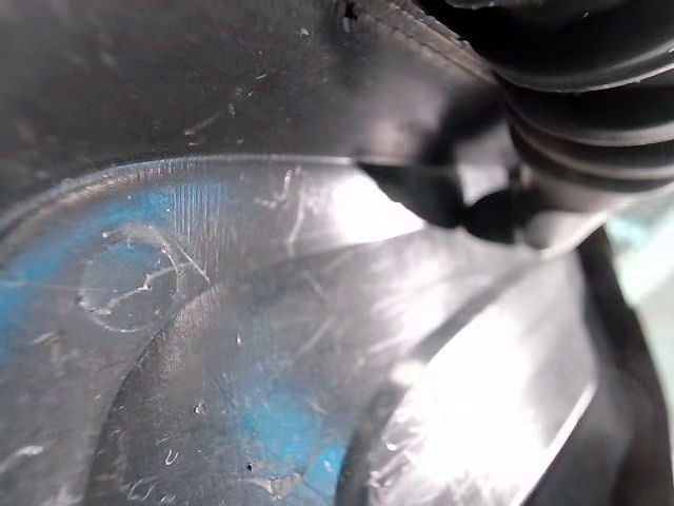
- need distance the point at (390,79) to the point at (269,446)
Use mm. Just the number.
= 98
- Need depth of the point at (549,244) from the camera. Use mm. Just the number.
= 79
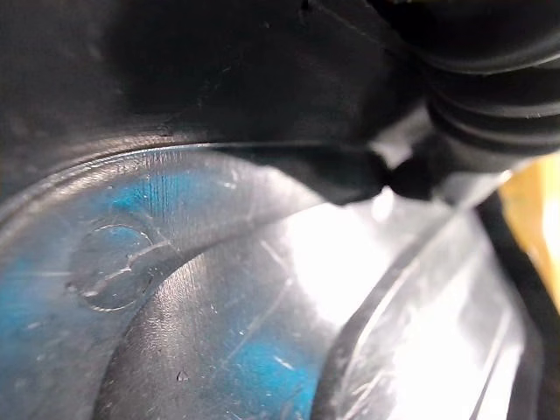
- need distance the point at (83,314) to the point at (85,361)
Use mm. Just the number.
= 14
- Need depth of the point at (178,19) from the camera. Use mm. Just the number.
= 50
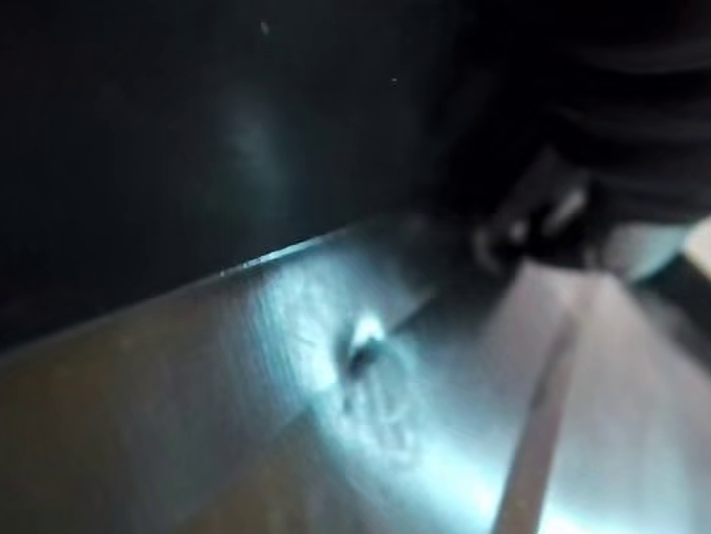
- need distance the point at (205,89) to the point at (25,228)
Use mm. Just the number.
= 51
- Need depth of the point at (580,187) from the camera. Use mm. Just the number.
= 81
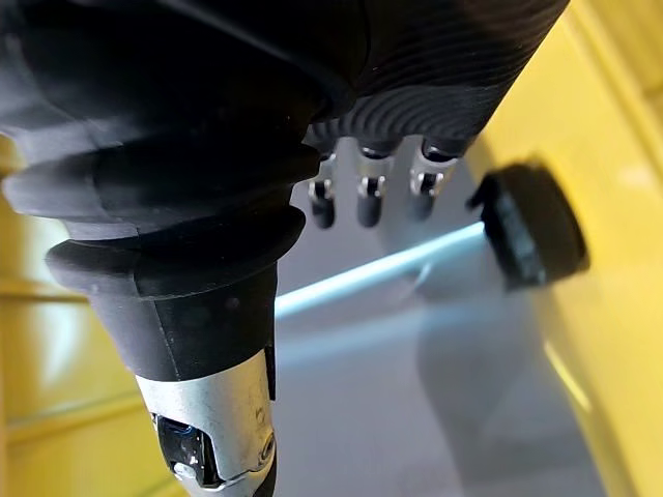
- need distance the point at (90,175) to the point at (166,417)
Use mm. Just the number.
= 64
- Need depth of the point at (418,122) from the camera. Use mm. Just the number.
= 103
